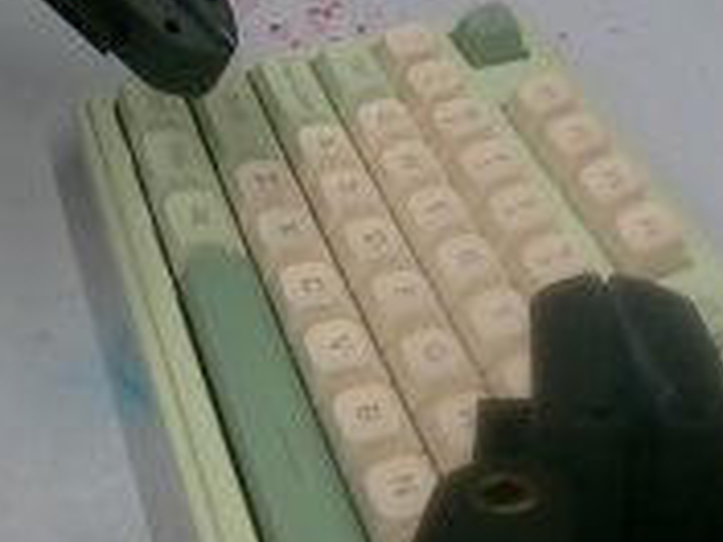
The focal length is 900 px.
**Question:** How far does pixel x=301, y=39 sit from pixel x=593, y=18 (millimeters)?
**Answer:** 117 millimeters.

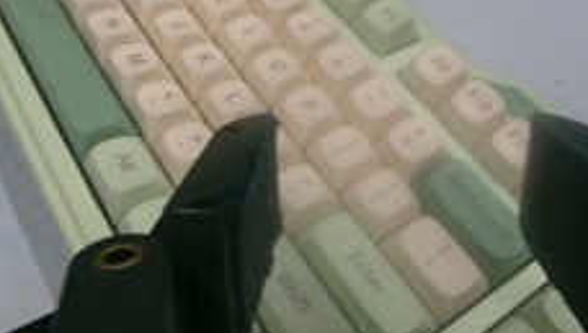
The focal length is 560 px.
**Question:** How far does pixel x=517, y=104 sit from pixel x=372, y=311 (millimeters)?
**Answer:** 91 millimeters.

